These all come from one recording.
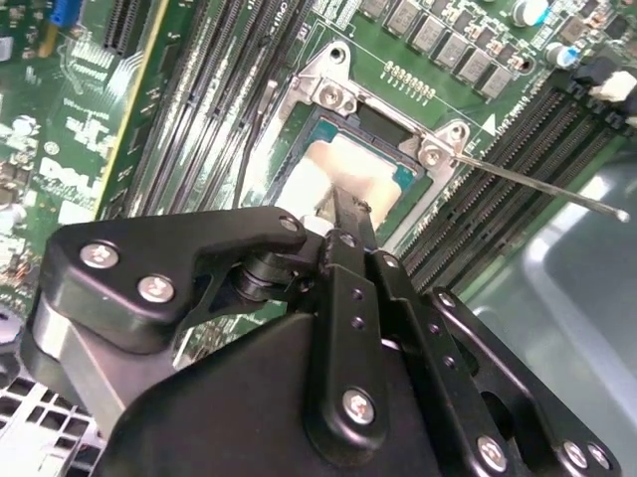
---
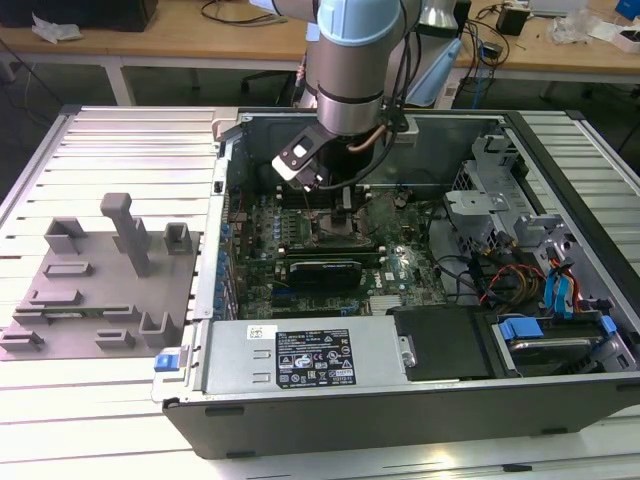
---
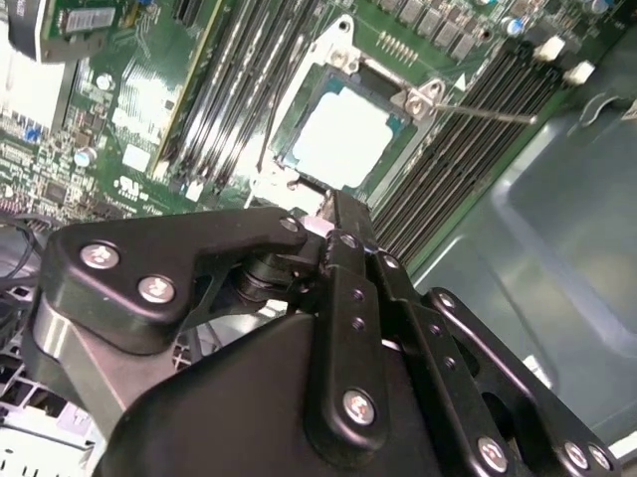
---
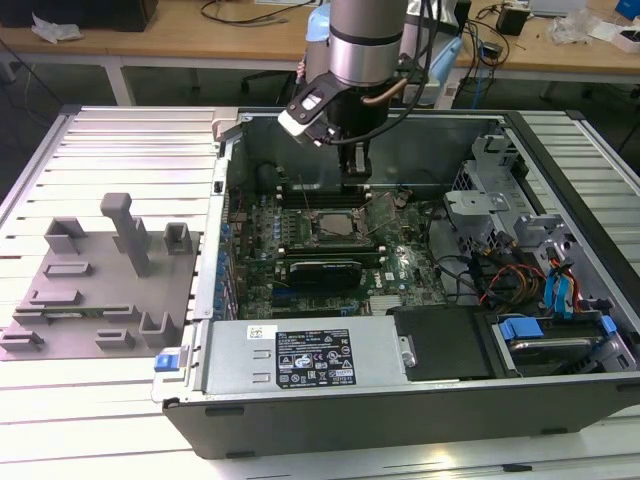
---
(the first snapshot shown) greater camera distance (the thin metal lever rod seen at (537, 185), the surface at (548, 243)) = the surface at (548, 243)
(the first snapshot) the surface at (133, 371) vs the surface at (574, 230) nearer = the surface at (133, 371)
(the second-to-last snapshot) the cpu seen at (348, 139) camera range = 21.1 cm
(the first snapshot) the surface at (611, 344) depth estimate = 13.6 cm
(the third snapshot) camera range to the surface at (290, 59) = 19.7 cm
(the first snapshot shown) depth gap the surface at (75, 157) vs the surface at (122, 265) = 9.4 cm
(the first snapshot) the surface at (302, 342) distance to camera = 7.9 cm
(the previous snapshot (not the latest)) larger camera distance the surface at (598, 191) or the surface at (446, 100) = the surface at (446, 100)
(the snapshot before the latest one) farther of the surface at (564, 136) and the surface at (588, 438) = the surface at (564, 136)
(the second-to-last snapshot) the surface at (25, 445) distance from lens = 23.2 cm
